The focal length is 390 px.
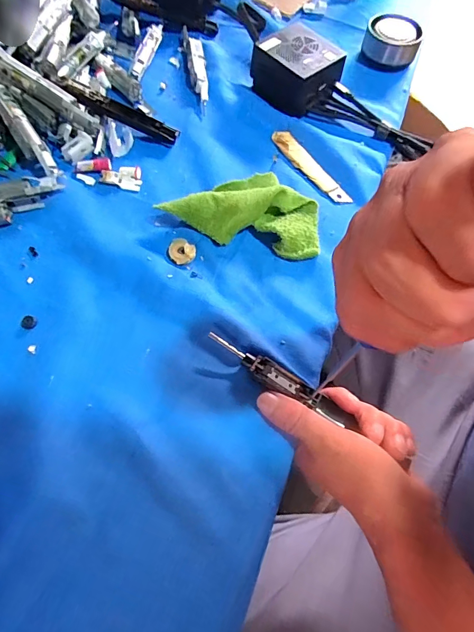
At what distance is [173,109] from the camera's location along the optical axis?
1.405 feet

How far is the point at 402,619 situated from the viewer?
8.72 inches

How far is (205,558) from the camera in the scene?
0.247 meters

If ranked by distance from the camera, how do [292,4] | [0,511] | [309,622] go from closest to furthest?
[0,511], [309,622], [292,4]

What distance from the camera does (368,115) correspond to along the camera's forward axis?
0.424 m

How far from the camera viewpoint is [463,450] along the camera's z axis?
0.344 m

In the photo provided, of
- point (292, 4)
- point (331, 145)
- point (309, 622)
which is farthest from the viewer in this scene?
point (292, 4)

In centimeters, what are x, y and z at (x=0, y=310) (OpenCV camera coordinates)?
(-19.1, -0.4, 31.3)

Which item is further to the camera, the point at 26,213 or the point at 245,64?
the point at 245,64

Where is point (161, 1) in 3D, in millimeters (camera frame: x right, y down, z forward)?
(-102, -426, 526)

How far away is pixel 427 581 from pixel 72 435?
0.779 ft

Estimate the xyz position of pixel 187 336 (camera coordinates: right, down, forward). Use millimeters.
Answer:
(-40, 17, 311)

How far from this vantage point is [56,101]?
372 millimetres

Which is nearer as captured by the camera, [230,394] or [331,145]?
[230,394]

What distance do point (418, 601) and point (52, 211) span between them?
15.66 inches

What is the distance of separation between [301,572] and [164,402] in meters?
0.203

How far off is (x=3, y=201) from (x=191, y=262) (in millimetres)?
174

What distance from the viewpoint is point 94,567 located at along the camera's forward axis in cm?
24.4

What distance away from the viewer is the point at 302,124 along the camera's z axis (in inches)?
16.52

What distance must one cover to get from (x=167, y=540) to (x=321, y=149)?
38.1 centimetres

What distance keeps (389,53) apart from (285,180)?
0.751 feet

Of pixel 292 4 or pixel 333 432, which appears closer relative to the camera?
pixel 333 432

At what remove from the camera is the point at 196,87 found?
0.440 metres
